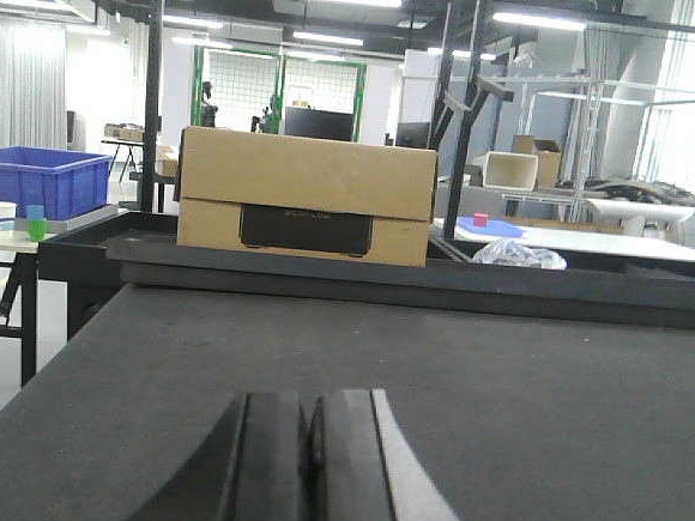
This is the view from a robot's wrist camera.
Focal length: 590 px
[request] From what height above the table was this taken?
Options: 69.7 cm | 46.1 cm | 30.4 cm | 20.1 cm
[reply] 30.4 cm
